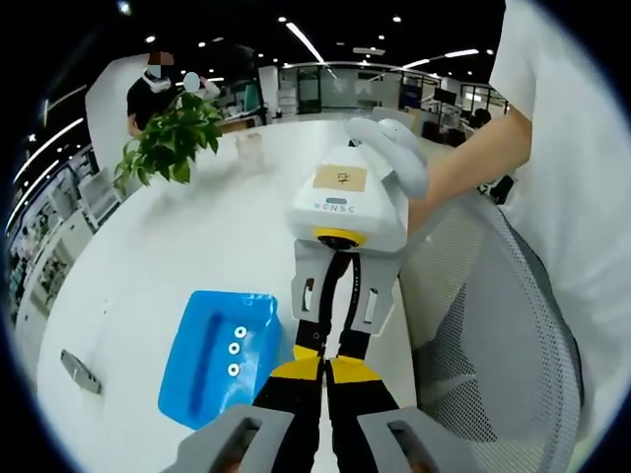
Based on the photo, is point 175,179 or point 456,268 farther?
point 175,179

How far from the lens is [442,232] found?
0.900 feet

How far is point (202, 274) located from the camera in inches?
12.53

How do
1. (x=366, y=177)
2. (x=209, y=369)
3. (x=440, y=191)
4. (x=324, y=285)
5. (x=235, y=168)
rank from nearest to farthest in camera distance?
(x=366, y=177) → (x=324, y=285) → (x=440, y=191) → (x=209, y=369) → (x=235, y=168)

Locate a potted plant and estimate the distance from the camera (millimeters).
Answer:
(173, 138), 350 millimeters

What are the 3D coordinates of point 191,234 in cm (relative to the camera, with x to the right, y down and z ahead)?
(-31.2, -5.4, 40.2)

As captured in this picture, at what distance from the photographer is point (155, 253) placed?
1.181ft

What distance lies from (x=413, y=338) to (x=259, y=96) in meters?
1.868

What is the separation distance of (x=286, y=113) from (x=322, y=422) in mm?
6136

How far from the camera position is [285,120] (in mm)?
4339

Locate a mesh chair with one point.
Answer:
(493, 326)

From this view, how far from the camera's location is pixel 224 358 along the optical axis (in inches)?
8.58

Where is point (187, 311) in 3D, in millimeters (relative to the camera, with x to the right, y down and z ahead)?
(-173, 68, 209)

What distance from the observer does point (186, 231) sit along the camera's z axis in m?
0.410

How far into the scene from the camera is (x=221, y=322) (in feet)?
0.833

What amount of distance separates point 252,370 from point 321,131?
3.894ft

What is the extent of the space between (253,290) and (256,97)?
1703 millimetres

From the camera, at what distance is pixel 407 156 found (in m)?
0.086

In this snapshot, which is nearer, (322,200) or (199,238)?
(322,200)
